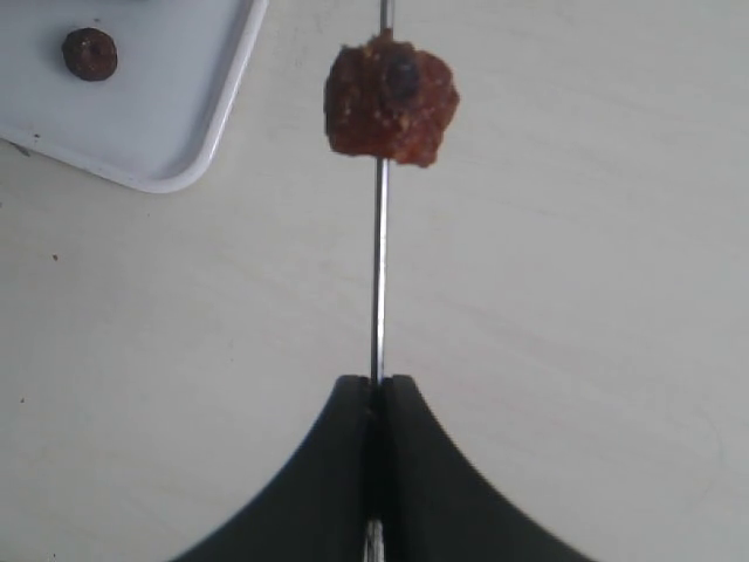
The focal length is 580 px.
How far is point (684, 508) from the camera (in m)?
0.255
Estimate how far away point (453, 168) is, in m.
0.275
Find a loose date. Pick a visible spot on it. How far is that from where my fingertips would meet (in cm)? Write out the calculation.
Where the fingertips would meet: pixel (370, 412), depth ~ 12.0 cm
Loose date: pixel (89, 55), depth ~ 29.2 cm
Ahead = object depth - fingertip depth = 29.2 - 12.0 = 17.2 cm
Right of the fingertips ~ -14.1 cm
Down from the fingertips ~ -13.4 cm
Distance = sqrt(ahead**2 + right**2 + down**2) = sqrt(17.2**2 + (-14.1)**2 + (-13.4)**2) = 26.0 cm
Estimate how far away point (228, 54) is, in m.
0.294
